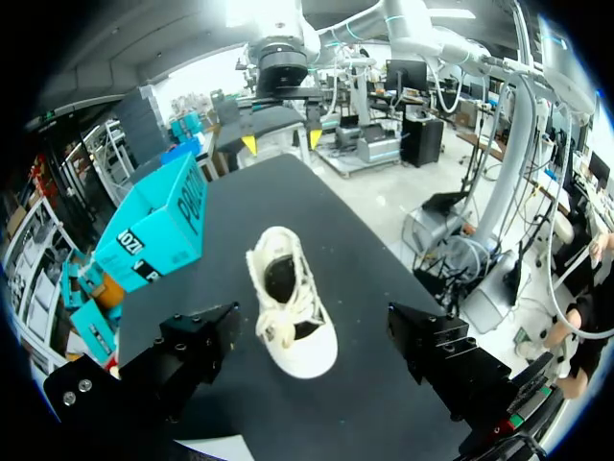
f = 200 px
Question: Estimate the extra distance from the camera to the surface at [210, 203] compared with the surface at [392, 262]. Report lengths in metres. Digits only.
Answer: 0.250

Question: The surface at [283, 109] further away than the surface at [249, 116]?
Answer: Yep

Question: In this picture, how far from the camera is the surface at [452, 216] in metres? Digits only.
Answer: 0.957

